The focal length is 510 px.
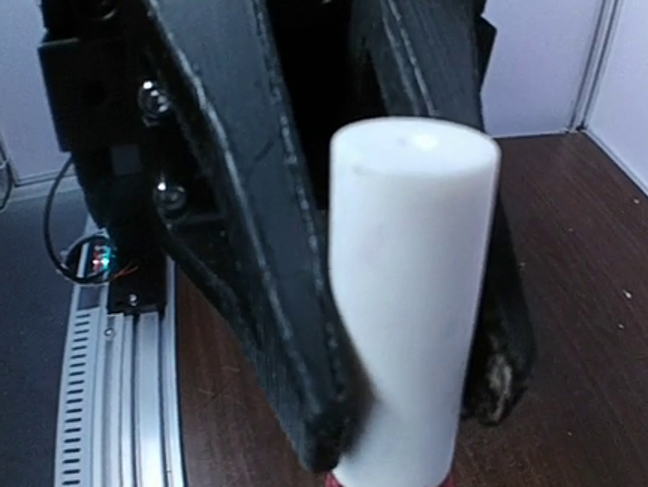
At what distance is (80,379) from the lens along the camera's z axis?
1.558 feet

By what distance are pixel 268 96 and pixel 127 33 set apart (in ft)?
0.127

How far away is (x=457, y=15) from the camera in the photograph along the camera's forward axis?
0.068 m

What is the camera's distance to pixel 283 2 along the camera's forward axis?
84 millimetres

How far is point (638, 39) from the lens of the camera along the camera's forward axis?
67.0 cm

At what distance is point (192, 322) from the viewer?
20.93 inches

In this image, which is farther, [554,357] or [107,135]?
[554,357]

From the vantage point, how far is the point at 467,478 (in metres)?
0.399

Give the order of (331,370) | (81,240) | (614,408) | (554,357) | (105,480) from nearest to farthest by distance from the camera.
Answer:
1. (331,370)
2. (105,480)
3. (614,408)
4. (554,357)
5. (81,240)

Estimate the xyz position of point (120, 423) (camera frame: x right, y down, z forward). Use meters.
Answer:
(-0.198, 0.170, 0.442)

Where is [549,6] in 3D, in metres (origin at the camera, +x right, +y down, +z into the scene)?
(0.359, -0.388, 0.707)

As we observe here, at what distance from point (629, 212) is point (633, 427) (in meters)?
0.367

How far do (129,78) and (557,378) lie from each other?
49.5 centimetres

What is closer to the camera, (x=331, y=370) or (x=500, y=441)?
(x=331, y=370)

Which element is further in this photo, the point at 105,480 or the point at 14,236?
the point at 14,236

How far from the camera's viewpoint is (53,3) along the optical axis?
0.079 metres

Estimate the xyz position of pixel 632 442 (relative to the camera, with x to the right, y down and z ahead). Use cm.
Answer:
(29.5, 19.7, 40.4)

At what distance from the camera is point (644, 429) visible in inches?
16.22

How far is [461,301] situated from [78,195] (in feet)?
2.482

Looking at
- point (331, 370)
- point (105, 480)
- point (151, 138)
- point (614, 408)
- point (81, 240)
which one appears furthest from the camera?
point (81, 240)

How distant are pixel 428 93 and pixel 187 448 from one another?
0.442 meters

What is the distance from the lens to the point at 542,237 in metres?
0.620
